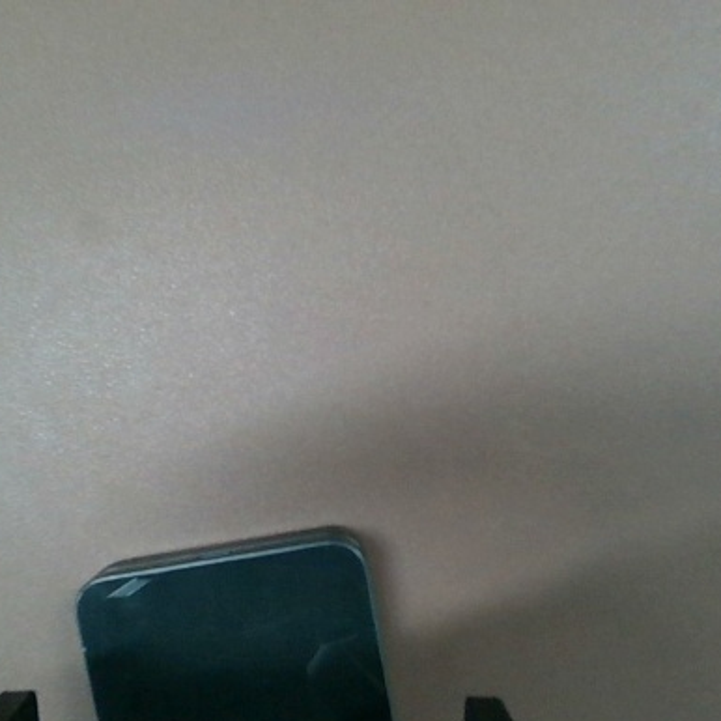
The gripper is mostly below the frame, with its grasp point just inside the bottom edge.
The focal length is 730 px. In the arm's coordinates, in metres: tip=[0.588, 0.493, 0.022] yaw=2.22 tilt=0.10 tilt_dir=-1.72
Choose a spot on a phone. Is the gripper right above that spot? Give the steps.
Phone: at (236, 664)
Where the gripper would land: (263, 696)
Error right in the image ≈ -0.006 m
Error up in the image ≈ 0.008 m
Image right, in the arm's axes = (cos(yaw), sin(yaw)) = (cos(2.22), sin(2.22)) = (-0.605, 0.797)
Image up, in the arm's axes = (-sin(yaw), cos(yaw)) = (-0.797, -0.605)
Move = error right × image right + error up × image up = -0.006 × (-0.605, 0.797) + 0.008 × (-0.797, -0.605) = (-0.003, -0.010) m
Goal = tip + move = (0.588, 0.493) + (-0.003, -0.010) = (0.585, 0.483) m
Length of the move = √((-0.003)² + (-0.010)²) = 0.010 m
Lined up (within 0.02 m)? 0.010 < 0.02, so yes
